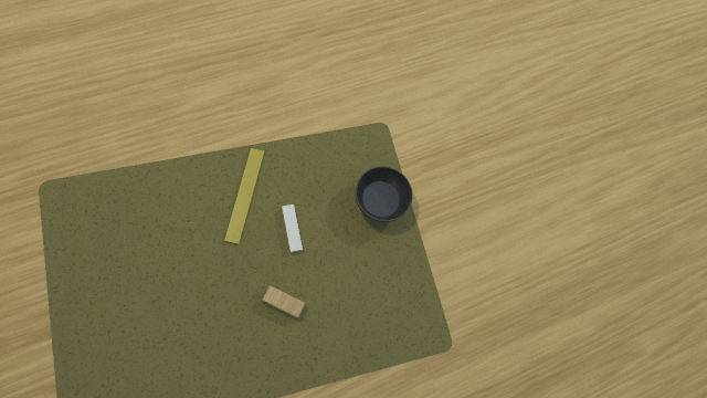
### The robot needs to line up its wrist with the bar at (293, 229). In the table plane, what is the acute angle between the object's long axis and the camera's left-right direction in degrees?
77

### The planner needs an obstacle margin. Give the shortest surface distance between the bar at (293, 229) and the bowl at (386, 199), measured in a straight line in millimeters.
92

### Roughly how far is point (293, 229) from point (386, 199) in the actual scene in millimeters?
150

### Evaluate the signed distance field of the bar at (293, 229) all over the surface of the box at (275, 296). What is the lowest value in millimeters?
57

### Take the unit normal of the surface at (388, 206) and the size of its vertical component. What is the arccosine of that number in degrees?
0

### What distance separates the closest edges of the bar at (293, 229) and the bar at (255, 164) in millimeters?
47

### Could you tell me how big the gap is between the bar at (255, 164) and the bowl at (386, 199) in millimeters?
149

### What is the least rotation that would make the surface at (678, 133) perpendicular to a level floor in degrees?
90

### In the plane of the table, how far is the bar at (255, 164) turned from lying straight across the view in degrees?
79

